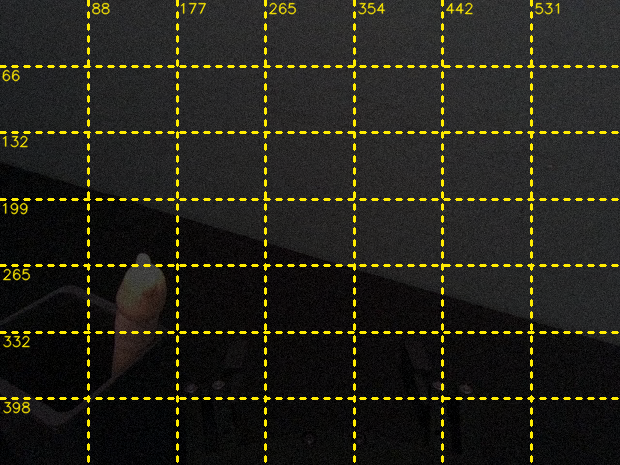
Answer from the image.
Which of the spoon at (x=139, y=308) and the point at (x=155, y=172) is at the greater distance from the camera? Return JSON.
{"result": "point at (x=155, y=172)"}

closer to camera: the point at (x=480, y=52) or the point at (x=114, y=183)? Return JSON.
{"result": "point at (x=480, y=52)"}

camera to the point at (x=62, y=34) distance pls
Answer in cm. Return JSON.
{"result_cm": 47.5}

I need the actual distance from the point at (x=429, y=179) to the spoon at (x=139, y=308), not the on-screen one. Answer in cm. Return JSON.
{"result_cm": 30.4}

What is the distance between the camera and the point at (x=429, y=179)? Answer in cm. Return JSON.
{"result_cm": 36.8}

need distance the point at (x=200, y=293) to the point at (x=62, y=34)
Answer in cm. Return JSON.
{"result_cm": 38.0}

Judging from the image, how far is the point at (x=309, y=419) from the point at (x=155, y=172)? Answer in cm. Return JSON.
{"result_cm": 37.7}

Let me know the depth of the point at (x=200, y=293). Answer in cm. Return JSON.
{"result_cm": 38.2}

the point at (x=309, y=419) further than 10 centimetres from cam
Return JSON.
{"result": true}

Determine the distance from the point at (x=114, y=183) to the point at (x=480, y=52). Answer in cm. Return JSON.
{"result_cm": 49.1}

